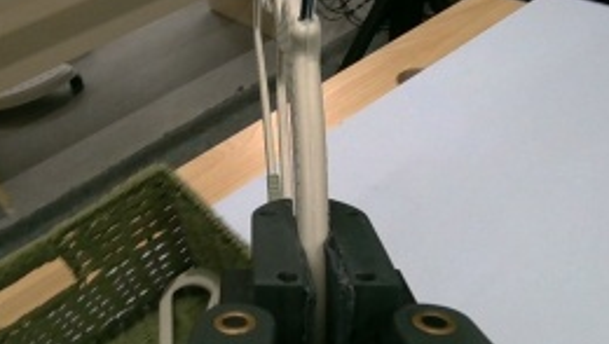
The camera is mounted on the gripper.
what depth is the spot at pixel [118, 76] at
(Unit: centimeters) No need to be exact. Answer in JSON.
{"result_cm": 191}
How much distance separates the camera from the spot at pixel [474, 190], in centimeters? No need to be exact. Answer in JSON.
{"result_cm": 47}
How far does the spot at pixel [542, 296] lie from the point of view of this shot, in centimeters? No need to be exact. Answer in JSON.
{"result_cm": 39}
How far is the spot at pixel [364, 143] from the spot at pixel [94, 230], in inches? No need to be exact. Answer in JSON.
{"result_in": 12}
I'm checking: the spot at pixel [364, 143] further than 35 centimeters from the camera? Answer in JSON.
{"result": true}
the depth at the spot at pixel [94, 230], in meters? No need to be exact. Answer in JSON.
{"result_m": 0.33}
